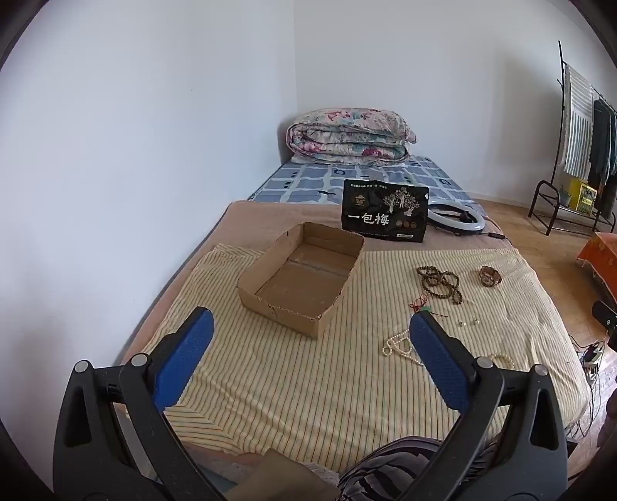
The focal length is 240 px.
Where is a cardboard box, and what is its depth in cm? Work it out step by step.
Location: (294, 284)
Opposite edges: (263, 253), (343, 290)
Span in pixels = sqrt((343 - 263)**2 + (290 - 253)**2) = 88 px
Real span ~ 18.0 cm
Distance from the camera = focal length * real span / span in pixels = 240 * 18.0 / 88 = 49.1 cm
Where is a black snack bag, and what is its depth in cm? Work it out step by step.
Location: (378, 209)
Opposite edges: (380, 238), (387, 183)
Span in pixels = sqrt((387 - 380)**2 + (238 - 183)**2) = 55 px
Real span ~ 15.1 cm
Distance from the camera = focal length * real span / span in pixels = 240 * 15.1 / 55 = 65.9 cm
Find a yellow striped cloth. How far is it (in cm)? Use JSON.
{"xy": [326, 400], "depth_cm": 28.8}
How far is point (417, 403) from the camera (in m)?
0.266
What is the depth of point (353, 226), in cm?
64.2
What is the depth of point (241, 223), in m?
0.720
